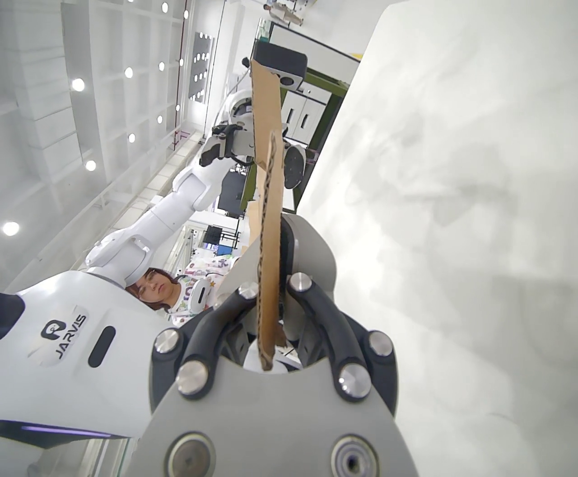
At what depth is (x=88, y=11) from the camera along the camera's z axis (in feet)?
10.036

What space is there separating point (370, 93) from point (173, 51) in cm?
738.3

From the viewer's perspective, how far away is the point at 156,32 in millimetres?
4706

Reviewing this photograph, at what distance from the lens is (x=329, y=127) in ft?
3.717

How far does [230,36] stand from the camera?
5356mm

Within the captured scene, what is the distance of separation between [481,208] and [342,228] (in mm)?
264

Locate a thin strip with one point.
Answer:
(264, 136)

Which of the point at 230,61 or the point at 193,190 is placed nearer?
the point at 193,190

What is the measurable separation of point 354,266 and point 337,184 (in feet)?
0.691

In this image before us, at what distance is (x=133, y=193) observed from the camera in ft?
18.784

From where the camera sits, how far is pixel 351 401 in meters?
0.053

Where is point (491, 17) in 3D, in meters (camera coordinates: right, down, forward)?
(0.237, -0.236, 0.202)

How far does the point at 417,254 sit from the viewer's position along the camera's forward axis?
10.12 inches

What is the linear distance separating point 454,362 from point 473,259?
0.325 feet

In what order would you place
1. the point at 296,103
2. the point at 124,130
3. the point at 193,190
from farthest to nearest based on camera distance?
1. the point at 124,130
2. the point at 296,103
3. the point at 193,190

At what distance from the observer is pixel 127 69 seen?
14.206 ft

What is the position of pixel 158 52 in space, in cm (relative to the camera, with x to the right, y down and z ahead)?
(-309.7, -433.7, 502.5)

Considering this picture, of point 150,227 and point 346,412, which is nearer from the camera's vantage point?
point 346,412
